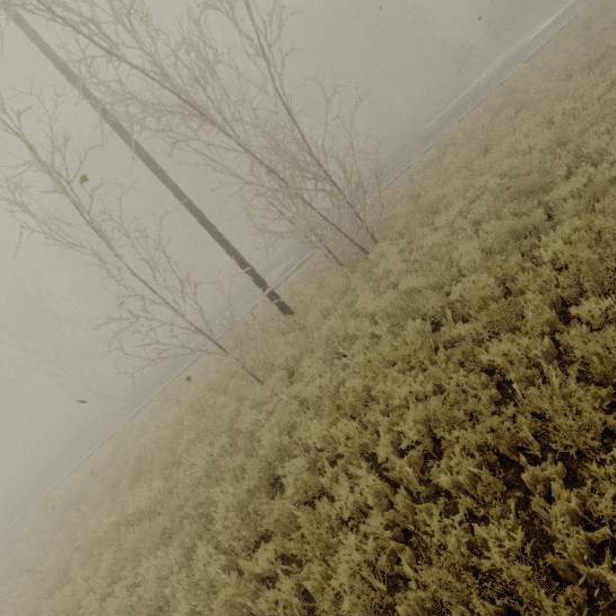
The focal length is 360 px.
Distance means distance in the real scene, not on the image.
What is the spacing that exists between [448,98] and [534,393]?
28307mm

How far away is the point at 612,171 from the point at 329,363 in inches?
243

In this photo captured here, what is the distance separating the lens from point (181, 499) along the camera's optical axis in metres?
7.39

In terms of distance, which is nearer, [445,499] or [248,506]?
[445,499]

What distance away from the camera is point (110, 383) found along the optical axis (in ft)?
95.5

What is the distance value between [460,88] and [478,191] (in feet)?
71.4

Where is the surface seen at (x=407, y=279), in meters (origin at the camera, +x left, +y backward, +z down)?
(-2.22, -7.93, -0.62)

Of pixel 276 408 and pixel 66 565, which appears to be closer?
pixel 276 408

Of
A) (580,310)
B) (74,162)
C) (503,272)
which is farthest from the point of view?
(74,162)

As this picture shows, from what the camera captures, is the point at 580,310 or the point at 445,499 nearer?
the point at 445,499

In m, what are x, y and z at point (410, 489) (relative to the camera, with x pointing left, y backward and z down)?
(-1.29, -4.42, 2.27)

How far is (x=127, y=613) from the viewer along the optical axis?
6063 mm

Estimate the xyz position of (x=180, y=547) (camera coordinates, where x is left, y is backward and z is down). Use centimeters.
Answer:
(217, -623, 410)

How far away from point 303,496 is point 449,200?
8300 millimetres

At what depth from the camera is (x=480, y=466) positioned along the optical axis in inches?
154

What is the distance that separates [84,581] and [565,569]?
959cm

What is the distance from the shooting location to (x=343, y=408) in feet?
19.2

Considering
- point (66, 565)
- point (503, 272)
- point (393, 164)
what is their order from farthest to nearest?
point (393, 164) → point (66, 565) → point (503, 272)

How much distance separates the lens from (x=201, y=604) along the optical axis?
4717 millimetres

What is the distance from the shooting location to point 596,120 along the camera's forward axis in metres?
7.95
